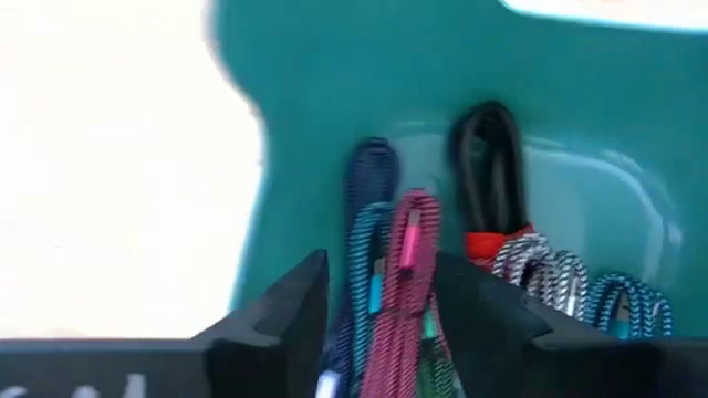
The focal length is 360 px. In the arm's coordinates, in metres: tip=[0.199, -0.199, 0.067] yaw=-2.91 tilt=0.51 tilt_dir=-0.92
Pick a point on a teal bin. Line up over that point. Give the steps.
Teal bin: at (613, 192)
Spot straight below the gripper: (404, 251)
Offset right in the picture ≈ 0.096 m
Offset up in the picture ≈ 0.028 m
Picture right, in the arm's axes = (cos(yaw), sin(yaw)) = (cos(-2.91), sin(-2.91)) = (-0.973, -0.230)
Picture up, in the arm's axes = (-sin(yaw), cos(yaw)) = (0.230, -0.973)
Move = offset right × picture right + offset up × picture up = 0.096 × (-0.973, -0.230) + 0.028 × (0.230, -0.973) = (-0.087, -0.049) m
Goal = tip + move = (0.199, -0.199) + (-0.087, -0.049) = (0.112, -0.248) m
Distance to move = √((-0.087)² + (-0.049)²) = 0.100 m
Lined up before moving (within 0.02 m)? 0.100 ≥ 0.02, so no
